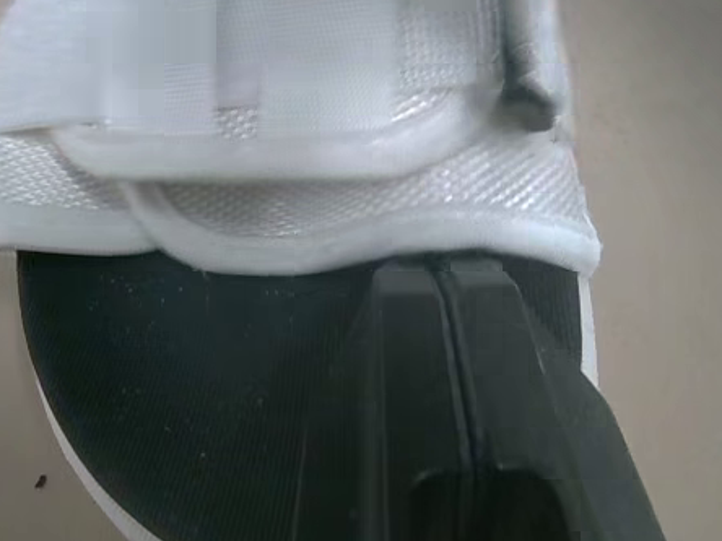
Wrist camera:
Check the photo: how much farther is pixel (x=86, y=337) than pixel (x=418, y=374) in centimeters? ~5.2 cm.
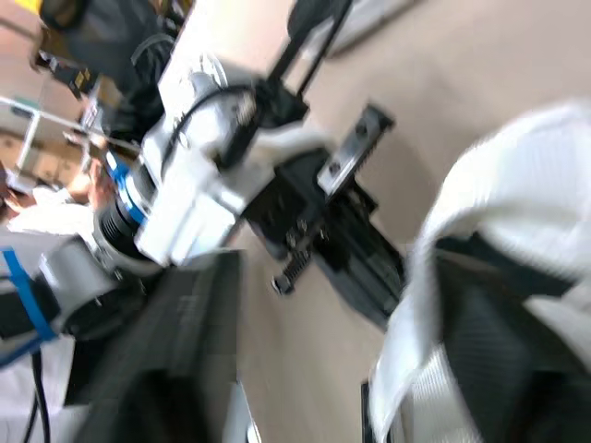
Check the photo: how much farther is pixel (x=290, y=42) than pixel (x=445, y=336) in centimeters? ~4.9 cm.
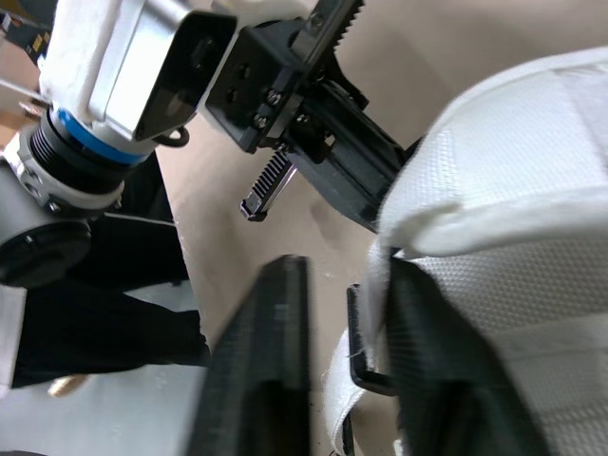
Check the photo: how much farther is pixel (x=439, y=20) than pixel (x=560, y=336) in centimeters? ~9.3 cm.
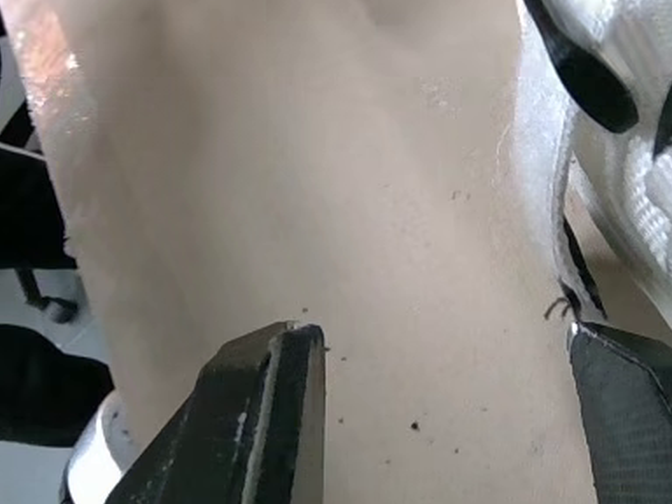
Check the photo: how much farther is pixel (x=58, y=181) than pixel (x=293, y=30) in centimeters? ~4.3 cm.
